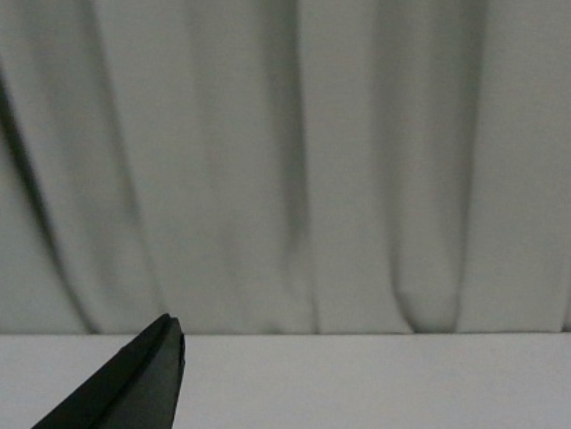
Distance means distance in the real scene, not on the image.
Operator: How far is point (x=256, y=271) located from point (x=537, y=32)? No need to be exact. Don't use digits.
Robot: thirty centimetres
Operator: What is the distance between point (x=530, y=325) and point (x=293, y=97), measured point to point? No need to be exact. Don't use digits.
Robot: thirty-one centimetres
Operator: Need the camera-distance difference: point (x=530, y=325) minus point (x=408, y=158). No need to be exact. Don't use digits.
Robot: eight centimetres
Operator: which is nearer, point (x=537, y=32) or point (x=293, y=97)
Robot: point (x=537, y=32)
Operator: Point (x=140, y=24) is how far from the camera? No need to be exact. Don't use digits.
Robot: thirty-eight centimetres
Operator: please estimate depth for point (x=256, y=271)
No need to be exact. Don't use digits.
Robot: fifty centimetres
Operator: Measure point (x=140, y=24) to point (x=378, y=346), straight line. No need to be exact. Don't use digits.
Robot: thirty-five centimetres
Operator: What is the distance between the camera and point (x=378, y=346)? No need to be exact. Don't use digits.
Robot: fifty-two centimetres
